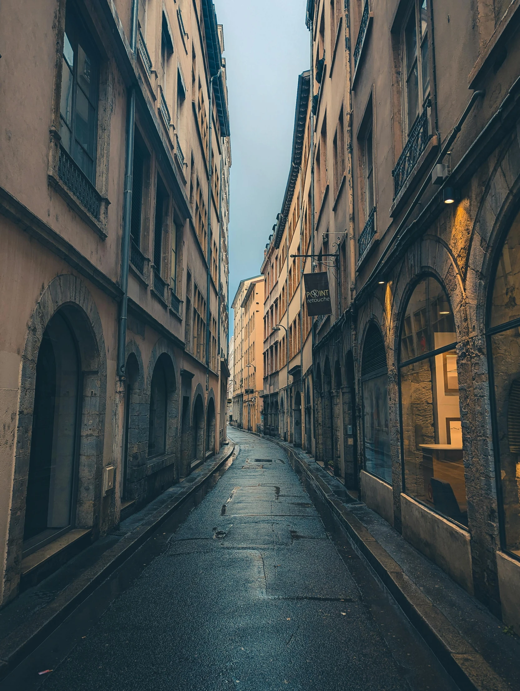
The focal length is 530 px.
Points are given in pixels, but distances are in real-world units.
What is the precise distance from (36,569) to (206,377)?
56.5 ft

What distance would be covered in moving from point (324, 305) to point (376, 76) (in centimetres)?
619

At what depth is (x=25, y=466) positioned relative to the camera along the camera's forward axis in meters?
5.45

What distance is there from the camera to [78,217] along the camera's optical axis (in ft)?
24.1

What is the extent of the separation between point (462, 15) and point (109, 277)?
609 cm

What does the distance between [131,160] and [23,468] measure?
6.56 m

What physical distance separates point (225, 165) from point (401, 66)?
29510mm

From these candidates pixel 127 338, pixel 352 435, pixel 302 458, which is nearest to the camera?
pixel 127 338

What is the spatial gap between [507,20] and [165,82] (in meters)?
12.1

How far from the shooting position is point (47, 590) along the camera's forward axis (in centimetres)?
566

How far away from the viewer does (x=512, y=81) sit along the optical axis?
468 centimetres

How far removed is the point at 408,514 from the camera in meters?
7.90

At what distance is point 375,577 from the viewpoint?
656cm

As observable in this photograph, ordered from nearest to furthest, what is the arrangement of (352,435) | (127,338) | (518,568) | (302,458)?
(518,568) → (127,338) → (352,435) → (302,458)

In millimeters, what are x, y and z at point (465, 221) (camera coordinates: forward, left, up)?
(5672, -2193, 1319)

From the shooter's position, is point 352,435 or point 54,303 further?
point 352,435

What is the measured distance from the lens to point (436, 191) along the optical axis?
6.55 m

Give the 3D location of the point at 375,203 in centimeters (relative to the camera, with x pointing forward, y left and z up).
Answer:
(1087, -236, 290)

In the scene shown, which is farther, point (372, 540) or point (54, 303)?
point (372, 540)

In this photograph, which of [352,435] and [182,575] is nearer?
[182,575]

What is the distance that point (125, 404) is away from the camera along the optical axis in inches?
393

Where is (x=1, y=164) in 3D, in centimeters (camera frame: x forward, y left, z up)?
(502, 244, 171)

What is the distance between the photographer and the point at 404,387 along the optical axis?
8672 millimetres
